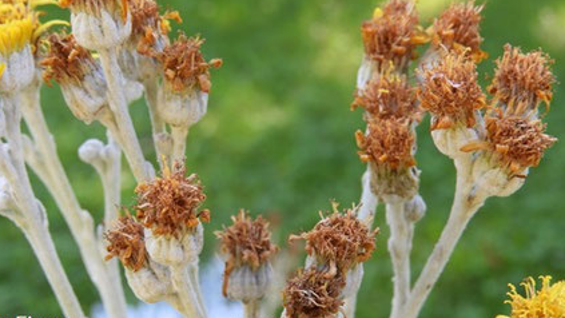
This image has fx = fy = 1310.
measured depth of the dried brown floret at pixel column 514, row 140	7.0in
